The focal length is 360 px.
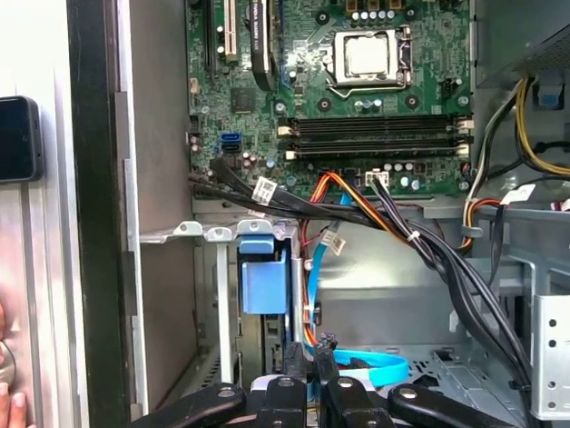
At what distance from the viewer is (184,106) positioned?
31.1 cm

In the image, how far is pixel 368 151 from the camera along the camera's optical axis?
11.38 inches

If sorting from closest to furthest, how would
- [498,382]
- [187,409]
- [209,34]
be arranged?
[187,409], [498,382], [209,34]

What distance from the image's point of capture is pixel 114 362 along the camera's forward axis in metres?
0.169

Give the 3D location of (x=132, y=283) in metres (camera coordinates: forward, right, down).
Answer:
(0.173, -0.074, 0.034)

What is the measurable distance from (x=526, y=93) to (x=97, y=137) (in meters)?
0.313

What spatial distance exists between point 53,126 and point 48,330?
0.201 m

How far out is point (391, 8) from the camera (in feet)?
0.987

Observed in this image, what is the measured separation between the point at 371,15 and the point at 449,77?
85 mm

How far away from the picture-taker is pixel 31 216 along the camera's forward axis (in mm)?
351

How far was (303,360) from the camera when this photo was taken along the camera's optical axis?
0.483 ft

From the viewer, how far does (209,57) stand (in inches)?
12.28

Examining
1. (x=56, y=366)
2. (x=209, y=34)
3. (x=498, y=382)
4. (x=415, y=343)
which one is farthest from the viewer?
(x=56, y=366)

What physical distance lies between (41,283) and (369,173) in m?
0.333

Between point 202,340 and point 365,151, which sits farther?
point 202,340

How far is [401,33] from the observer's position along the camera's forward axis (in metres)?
0.304

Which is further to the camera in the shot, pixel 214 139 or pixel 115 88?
pixel 214 139

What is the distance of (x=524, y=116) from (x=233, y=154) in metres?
0.238

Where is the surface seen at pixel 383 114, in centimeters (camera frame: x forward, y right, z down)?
(30.8, 8.5, -8.5)

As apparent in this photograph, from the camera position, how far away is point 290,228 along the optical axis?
0.765ft

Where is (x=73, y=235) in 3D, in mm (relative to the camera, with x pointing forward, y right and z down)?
(349, -207, 21)

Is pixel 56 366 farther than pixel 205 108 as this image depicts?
Yes

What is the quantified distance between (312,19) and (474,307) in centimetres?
26.0
